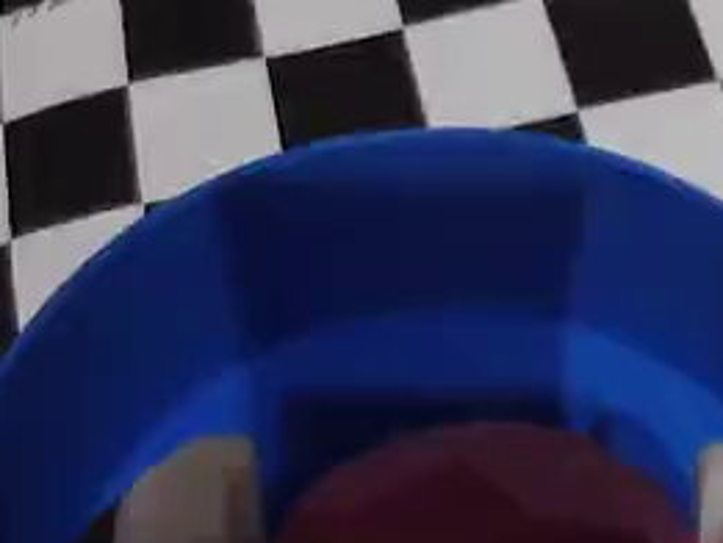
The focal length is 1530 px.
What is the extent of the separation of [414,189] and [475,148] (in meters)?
0.010

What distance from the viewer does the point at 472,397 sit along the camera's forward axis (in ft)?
0.618

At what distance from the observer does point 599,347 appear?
187 mm

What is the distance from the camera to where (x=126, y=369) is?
0.175 meters

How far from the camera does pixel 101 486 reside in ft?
0.600

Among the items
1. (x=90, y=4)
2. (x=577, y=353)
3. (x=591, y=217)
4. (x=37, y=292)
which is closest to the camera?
(x=591, y=217)

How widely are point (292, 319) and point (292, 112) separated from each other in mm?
41

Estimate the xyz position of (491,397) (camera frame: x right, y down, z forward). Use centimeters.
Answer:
(1.6, 1.6, 18.8)

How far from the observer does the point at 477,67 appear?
0.712 ft

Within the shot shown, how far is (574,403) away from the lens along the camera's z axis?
187 millimetres

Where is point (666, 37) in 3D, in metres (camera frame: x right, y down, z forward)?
(0.044, -0.034, 0.215)

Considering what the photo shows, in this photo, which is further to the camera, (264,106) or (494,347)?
(264,106)

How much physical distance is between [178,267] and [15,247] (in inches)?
2.08

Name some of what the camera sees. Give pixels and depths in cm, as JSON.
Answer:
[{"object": "box", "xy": [444, 203], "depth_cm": 17.1}]

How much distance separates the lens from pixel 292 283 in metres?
0.182

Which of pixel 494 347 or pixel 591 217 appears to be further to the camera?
pixel 494 347

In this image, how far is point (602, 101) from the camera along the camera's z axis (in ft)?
0.695

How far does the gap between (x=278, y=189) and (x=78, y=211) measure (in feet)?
0.189
